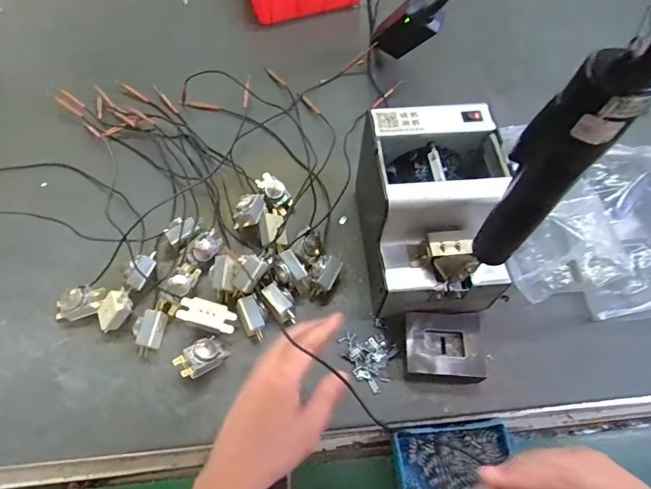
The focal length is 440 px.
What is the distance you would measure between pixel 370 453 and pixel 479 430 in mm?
113

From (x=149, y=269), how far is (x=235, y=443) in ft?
0.774

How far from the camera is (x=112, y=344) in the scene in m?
0.466

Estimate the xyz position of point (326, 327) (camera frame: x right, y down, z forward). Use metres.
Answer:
(0.000, 0.071, 0.375)

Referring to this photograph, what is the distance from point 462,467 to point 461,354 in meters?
0.108

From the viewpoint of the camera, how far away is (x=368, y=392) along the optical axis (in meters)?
0.461

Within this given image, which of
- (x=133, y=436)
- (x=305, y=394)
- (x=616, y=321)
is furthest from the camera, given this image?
(x=616, y=321)

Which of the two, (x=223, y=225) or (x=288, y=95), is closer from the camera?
(x=223, y=225)

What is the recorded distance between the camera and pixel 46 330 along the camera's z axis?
47.2 cm

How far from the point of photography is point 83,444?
0.425 metres

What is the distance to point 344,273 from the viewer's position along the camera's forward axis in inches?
20.66

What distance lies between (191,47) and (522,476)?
737mm

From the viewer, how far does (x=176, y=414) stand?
0.443 m

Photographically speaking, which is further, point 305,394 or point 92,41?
point 92,41

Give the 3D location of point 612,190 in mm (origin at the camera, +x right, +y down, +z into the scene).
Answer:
(357, -67, 568)

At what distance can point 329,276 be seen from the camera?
49.0 cm

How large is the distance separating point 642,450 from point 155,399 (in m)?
0.523

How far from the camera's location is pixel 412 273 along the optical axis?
0.441m

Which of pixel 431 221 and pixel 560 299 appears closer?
pixel 431 221

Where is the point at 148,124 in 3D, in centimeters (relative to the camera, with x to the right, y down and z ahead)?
(-24.1, -16.3, 58.6)

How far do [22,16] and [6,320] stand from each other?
0.528 metres

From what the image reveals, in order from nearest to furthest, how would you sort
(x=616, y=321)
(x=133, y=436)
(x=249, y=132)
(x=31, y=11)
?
(x=133, y=436) → (x=616, y=321) → (x=249, y=132) → (x=31, y=11)

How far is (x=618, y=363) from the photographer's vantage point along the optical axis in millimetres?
501
